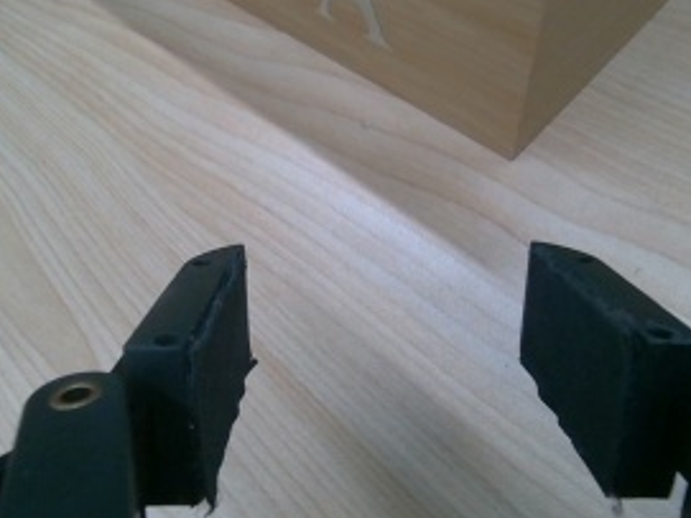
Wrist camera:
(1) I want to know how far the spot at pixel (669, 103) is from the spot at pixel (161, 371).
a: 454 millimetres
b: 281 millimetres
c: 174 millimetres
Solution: c: 174 millimetres
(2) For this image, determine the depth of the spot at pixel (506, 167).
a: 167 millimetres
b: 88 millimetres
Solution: a: 167 millimetres
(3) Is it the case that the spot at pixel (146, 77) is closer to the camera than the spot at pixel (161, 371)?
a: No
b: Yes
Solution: a: No
